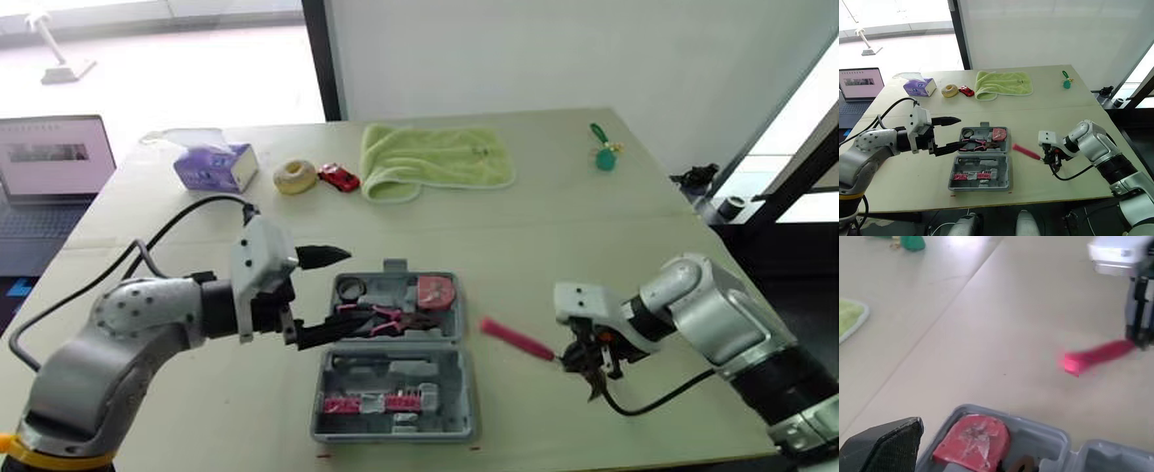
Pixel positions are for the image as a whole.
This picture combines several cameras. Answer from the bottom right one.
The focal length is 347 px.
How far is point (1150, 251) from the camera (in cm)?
26.8
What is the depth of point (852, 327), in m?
0.479
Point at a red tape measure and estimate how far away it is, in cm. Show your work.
Pixel: (973, 441)
Edge pixels: (947, 433), (1005, 453)
Apparent size = sqrt((1005 - 947)^2 + (453 - 433)^2) = 61 px
Actual size: about 5.8 cm
Depth = focal length * actual size / apparent size = 347 * 5.8 / 61 = 33.0 cm
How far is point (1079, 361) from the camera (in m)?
0.379
